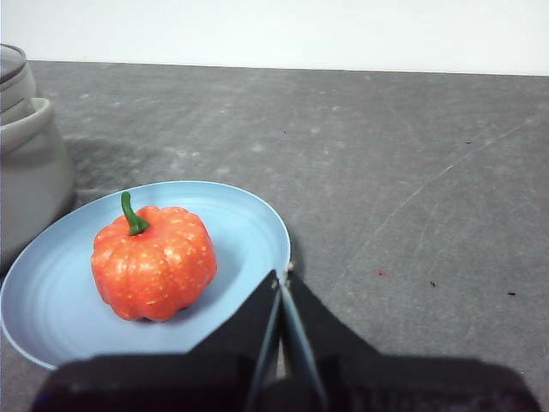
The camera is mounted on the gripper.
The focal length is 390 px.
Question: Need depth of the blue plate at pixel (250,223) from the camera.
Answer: Approximately 33.7 cm.

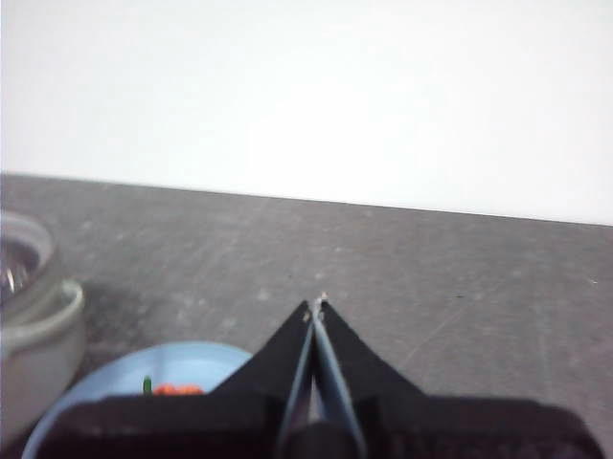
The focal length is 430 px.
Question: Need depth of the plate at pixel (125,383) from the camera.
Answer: Approximately 39.8 cm.

